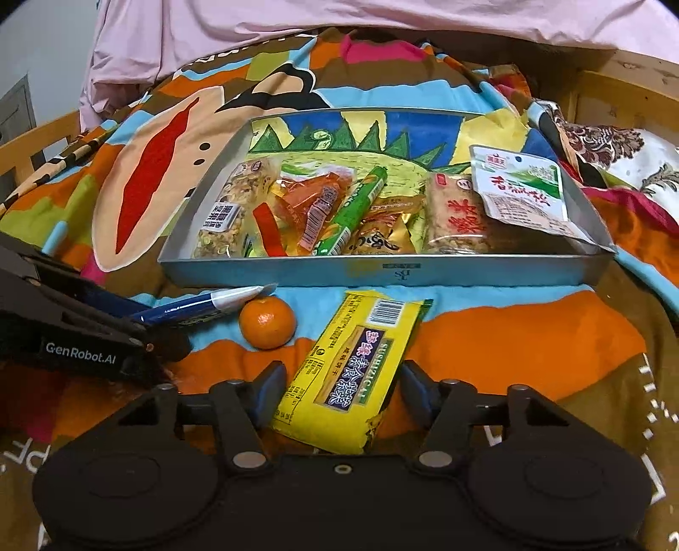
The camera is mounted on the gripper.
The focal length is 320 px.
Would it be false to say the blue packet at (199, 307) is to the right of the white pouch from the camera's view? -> yes
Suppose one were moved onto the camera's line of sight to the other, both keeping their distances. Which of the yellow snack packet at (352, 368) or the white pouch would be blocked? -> the white pouch
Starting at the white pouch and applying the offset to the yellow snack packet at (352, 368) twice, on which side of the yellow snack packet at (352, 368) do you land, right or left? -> left
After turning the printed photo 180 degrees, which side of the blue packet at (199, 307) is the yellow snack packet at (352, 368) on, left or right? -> left
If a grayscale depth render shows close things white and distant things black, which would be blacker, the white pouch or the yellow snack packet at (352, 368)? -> the white pouch
